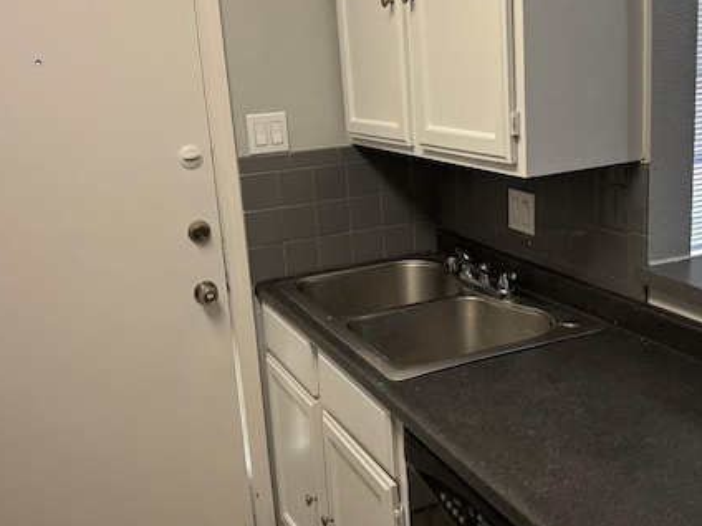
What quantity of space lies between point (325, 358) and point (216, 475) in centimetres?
79

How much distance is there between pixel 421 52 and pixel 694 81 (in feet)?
2.00

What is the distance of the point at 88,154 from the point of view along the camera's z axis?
6.88ft

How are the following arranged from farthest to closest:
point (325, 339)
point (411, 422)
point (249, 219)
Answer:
point (249, 219) > point (325, 339) > point (411, 422)

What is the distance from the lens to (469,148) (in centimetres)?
167

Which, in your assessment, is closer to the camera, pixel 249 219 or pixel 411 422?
pixel 411 422

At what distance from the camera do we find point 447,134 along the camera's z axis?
5.75 ft

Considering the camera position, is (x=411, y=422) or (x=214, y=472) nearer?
(x=411, y=422)

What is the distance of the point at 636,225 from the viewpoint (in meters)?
1.67

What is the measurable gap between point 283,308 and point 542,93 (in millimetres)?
953

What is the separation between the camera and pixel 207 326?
2326 mm

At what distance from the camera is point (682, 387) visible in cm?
145

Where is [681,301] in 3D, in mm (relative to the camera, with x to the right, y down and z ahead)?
(685, 81, 1586)

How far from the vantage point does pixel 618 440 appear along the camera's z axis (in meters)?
1.29

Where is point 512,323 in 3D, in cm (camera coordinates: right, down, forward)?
(42, 16, 202)

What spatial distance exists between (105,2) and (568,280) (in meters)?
1.37

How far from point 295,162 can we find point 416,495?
1.10 meters

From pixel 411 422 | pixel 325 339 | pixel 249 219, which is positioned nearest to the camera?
pixel 411 422

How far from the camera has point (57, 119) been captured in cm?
205

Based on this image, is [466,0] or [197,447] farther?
[197,447]

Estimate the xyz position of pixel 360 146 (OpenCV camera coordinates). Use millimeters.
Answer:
(29, -351, 2352)

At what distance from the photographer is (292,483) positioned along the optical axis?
7.74ft

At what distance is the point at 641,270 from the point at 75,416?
5.12 feet
